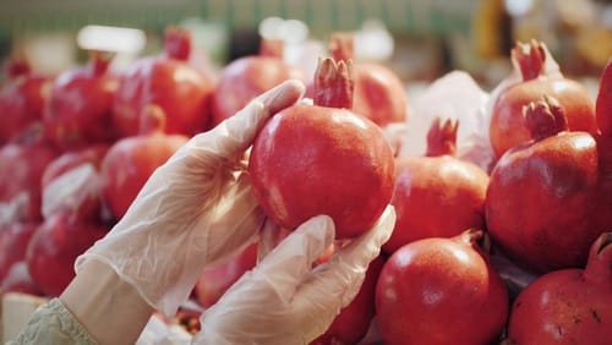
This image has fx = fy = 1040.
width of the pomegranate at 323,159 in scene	8 cm
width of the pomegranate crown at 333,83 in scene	2 cm
